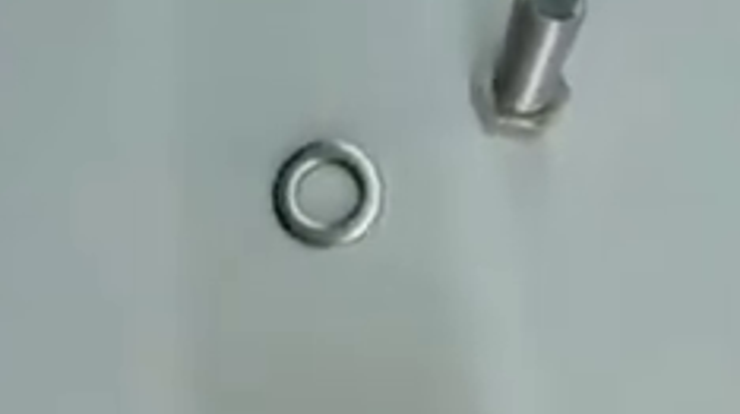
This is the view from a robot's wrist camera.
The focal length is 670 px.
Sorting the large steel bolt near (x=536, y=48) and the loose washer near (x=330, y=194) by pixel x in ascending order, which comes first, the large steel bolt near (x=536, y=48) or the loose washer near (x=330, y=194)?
The loose washer.
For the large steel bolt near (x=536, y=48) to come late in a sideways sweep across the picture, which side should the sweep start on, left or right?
Left.
